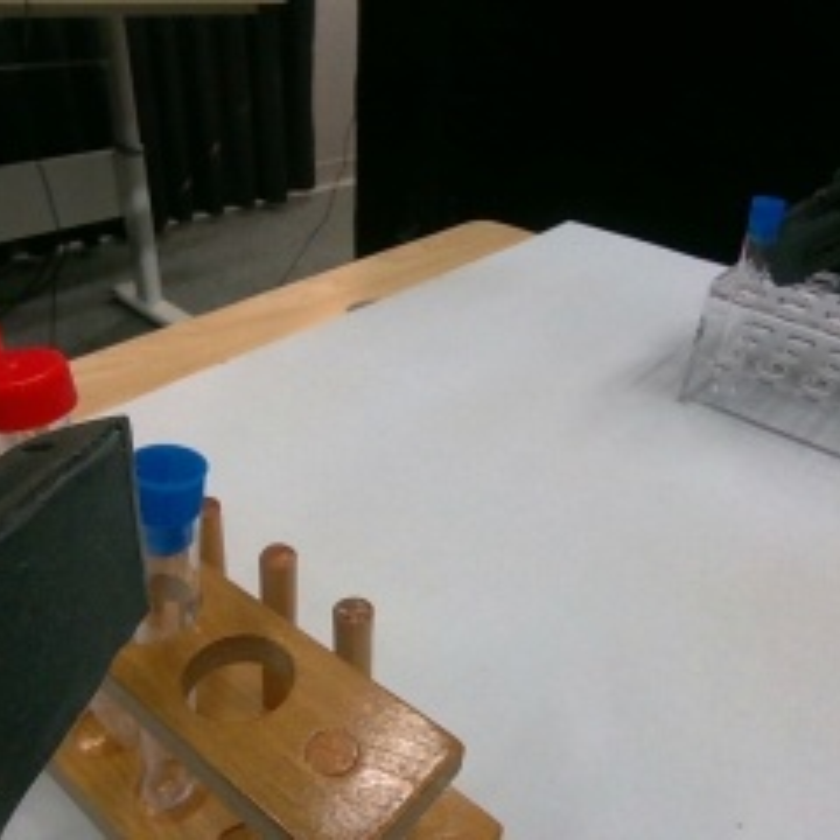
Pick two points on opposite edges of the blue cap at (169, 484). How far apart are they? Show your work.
True span ≈ 2.3 cm
Opposite edges: (169, 446), (169, 554)
Span in pixels = 554 - 446 = 108 px
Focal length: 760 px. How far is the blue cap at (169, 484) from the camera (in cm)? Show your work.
Depth = focal length × true span / span in pixels = 760 × 2.3 / 108 = 16.2 cm
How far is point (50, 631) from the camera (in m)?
0.069
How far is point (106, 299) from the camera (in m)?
1.918
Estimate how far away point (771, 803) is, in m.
0.230
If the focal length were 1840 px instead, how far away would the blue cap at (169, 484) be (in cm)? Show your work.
Depth = focal length × true span / span in pixels = 1840 × 2.3 / 108 = 39.2 cm
